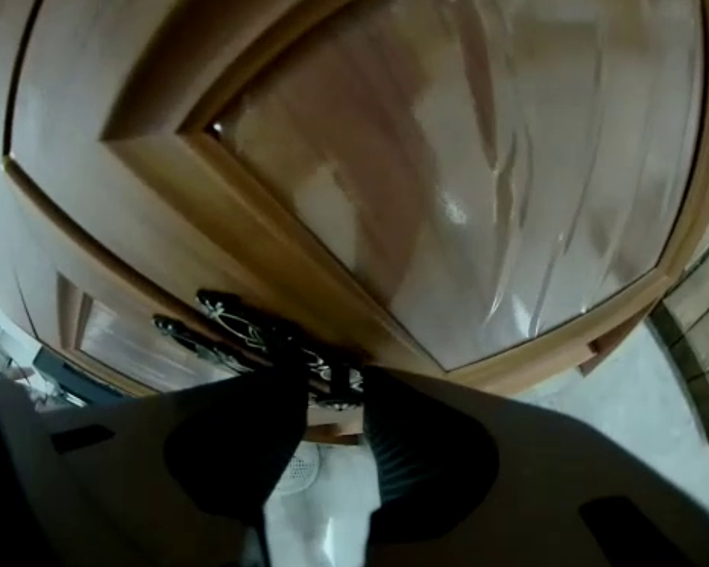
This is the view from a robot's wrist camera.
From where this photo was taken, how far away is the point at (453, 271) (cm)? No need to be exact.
Maybe 9 centimetres.
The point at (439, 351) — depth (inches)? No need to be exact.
Roughly 5 inches.
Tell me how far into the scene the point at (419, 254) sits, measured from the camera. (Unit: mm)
Roughly 80 millimetres from the viewpoint.
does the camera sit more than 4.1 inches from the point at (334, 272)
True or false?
False
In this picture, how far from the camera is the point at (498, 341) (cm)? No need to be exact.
14 centimetres, roughly.
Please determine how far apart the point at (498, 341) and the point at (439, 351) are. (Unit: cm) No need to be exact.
About 4 centimetres.
